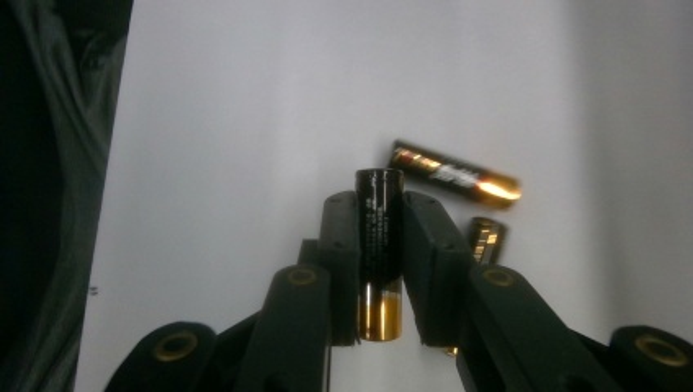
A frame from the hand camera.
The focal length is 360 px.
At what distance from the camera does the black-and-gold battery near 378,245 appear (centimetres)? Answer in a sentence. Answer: From where the picture was taken, the black-and-gold battery near 378,245 is about 9.2cm away.
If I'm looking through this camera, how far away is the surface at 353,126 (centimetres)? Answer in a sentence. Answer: The distance from the camera to the surface at 353,126 is 14.1cm.
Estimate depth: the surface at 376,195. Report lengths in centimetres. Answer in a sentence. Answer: Looking through the camera, the surface at 376,195 is about 9.4cm away.
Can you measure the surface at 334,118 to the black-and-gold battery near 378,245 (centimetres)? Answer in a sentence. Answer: Measured point to point, the surface at 334,118 and the black-and-gold battery near 378,245 are 6.7cm apart.
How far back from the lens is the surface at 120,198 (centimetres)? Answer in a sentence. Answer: The surface at 120,198 has a depth from the camera of 13.0cm.
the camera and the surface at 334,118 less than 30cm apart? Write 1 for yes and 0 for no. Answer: 1
